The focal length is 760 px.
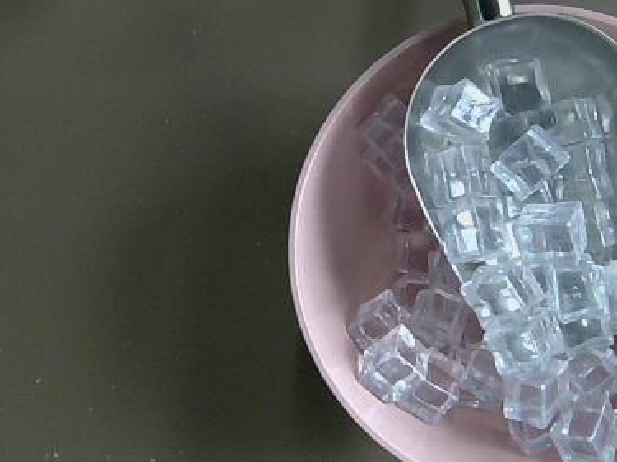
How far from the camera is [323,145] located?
1.016 ft

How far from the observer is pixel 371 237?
14.65 inches

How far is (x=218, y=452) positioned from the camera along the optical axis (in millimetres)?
403

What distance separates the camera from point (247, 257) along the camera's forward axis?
408 millimetres

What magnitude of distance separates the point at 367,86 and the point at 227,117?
0.12 meters

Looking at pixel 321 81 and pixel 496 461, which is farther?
pixel 321 81

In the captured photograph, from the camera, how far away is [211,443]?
15.90 inches

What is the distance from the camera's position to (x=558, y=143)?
0.979 ft

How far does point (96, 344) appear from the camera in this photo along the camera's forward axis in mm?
415

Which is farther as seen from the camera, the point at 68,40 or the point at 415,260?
the point at 68,40

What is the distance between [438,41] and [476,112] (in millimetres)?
34

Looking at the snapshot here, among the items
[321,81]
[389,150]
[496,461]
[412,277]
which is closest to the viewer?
[496,461]

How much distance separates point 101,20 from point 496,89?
0.23 metres

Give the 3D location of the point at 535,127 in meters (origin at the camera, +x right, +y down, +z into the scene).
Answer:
(0.090, -0.041, 0.294)

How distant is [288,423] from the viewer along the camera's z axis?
0.40m

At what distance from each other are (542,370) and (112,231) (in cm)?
23.5

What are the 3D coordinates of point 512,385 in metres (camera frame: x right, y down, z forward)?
(0.085, 0.064, 0.311)

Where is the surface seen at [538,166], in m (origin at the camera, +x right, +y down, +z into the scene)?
(0.092, -0.026, 0.295)

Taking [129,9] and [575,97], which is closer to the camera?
[575,97]

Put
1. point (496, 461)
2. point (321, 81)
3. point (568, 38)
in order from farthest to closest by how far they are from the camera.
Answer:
point (321, 81), point (496, 461), point (568, 38)

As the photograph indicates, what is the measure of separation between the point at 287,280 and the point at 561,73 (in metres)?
0.18

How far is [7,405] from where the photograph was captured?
0.42m

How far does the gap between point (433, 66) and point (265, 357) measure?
0.615 ft
